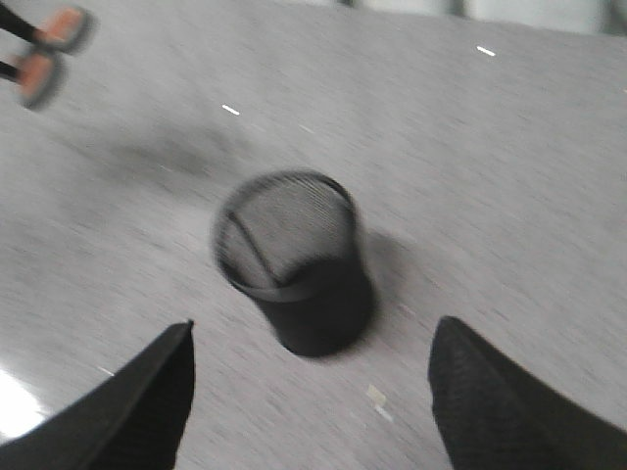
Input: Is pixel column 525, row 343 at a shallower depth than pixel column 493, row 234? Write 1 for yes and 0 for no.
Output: 1
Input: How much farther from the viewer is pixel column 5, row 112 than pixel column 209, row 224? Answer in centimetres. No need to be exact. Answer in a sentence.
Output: Pixel column 5, row 112 is 19 centimetres farther back.
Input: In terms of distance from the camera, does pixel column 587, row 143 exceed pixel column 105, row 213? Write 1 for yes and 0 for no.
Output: 0
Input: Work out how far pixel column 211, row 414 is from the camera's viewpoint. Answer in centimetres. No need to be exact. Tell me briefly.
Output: Roughly 33 centimetres.
